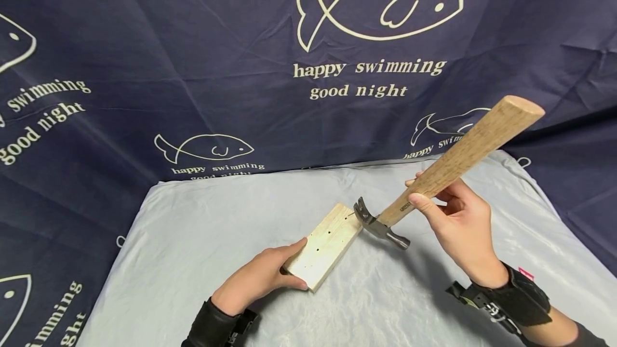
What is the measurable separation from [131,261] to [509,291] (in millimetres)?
689

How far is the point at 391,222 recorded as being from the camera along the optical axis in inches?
15.49

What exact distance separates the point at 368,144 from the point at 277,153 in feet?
0.76

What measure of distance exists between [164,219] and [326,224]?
0.42 meters

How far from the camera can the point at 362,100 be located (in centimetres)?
44.5

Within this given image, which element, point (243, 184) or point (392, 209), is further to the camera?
point (243, 184)

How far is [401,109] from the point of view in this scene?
44.9cm

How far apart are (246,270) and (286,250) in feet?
0.27

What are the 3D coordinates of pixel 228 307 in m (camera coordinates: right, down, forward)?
(-0.117, 0.209, 0.316)

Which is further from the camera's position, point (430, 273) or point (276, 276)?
point (430, 273)

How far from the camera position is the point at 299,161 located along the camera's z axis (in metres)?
0.61

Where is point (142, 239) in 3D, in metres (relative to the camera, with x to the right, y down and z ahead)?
(-0.410, 0.177, 0.543)

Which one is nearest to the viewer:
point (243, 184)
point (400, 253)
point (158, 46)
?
point (158, 46)

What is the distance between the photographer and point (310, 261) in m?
0.45

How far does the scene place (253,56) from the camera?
370 millimetres

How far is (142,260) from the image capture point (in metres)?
0.51

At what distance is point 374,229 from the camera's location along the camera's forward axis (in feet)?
1.41

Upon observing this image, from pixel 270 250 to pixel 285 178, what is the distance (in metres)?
0.28

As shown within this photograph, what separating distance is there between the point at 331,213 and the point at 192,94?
39.1 cm

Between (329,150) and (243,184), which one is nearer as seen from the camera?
(329,150)

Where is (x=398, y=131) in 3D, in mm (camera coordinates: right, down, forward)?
(197, -105, 510)

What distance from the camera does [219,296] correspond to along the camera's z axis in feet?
1.08

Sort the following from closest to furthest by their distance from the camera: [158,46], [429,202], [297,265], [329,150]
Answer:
[429,202]
[158,46]
[297,265]
[329,150]
